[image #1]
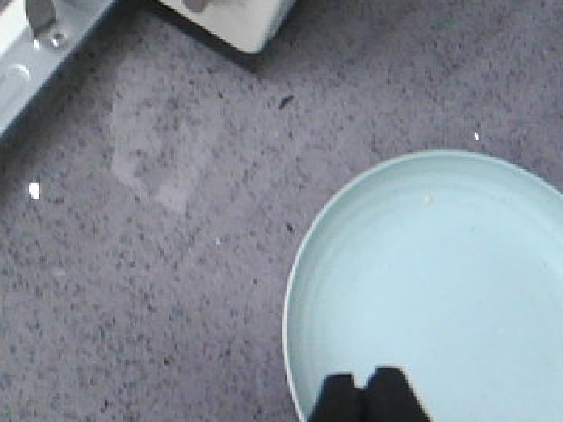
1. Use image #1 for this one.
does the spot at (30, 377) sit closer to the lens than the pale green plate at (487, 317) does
Yes.
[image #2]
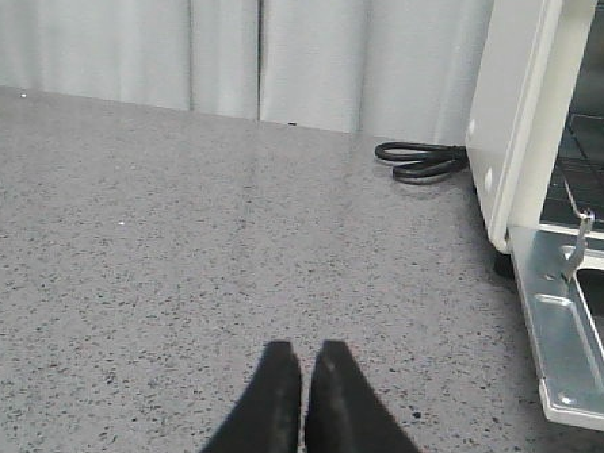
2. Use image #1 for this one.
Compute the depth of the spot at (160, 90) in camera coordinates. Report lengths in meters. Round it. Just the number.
0.40
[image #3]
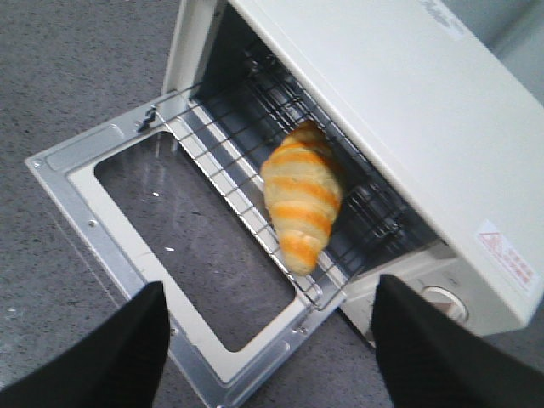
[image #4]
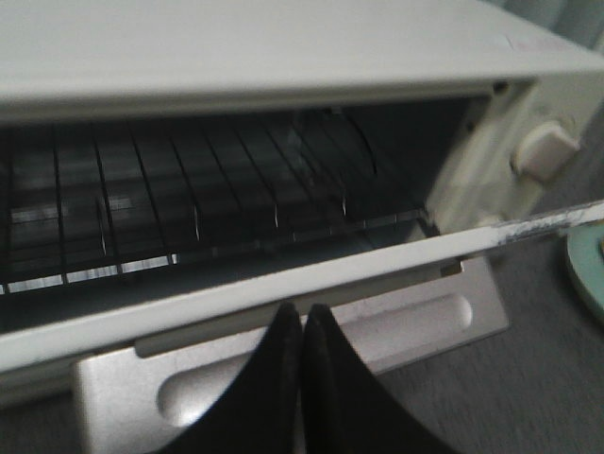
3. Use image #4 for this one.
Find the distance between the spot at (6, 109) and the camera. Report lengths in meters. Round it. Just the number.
0.14
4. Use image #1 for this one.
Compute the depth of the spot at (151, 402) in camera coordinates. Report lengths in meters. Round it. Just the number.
0.34
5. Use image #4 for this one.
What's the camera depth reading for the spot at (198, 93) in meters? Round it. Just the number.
0.15
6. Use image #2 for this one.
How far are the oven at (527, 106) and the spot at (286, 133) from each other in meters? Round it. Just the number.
0.32
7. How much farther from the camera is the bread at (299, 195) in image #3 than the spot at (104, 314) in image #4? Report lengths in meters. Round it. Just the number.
0.21
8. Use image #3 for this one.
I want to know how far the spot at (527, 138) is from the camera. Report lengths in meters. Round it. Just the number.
0.38
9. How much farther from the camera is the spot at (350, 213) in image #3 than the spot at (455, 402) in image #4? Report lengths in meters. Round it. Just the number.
0.19
